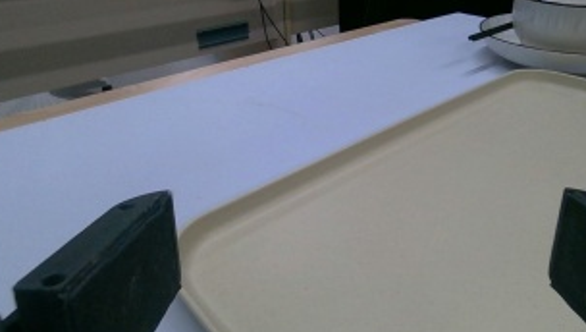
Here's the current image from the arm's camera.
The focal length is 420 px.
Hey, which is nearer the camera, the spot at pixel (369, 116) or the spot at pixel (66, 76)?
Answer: the spot at pixel (369, 116)
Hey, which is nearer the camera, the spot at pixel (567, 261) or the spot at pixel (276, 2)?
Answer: the spot at pixel (567, 261)
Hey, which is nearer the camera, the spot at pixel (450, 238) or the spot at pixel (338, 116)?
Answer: the spot at pixel (450, 238)
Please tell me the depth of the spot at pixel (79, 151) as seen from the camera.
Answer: 31.6 centimetres
